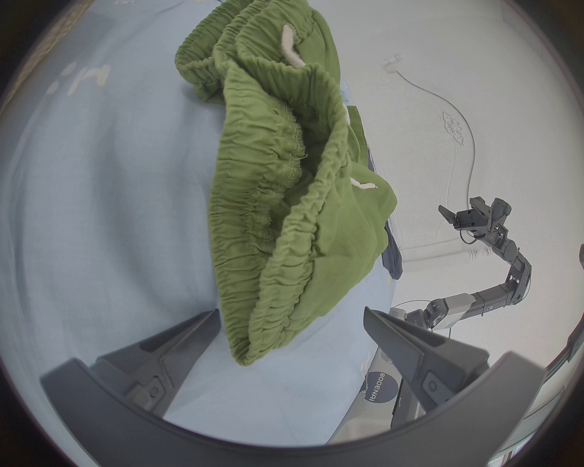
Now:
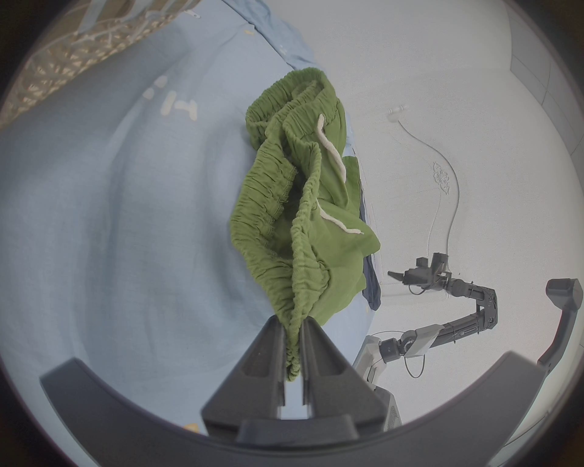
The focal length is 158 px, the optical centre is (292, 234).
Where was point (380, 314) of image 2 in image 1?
[403, 283]
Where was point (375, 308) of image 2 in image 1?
[397, 277]
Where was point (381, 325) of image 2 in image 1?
[405, 295]
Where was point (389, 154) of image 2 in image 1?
[392, 107]
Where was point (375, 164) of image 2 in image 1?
[379, 119]
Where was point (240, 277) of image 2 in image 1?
[185, 287]
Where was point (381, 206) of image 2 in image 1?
[392, 165]
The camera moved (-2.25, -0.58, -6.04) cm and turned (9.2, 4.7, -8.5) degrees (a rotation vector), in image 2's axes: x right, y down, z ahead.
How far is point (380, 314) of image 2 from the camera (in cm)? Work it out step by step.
In image 1: (403, 283)
Lens distortion: too large to triangulate
Depth ≈ 81.8 cm
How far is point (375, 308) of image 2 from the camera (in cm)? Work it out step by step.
In image 1: (397, 277)
Lens distortion: too large to triangulate
Depth ≈ 61.4 cm
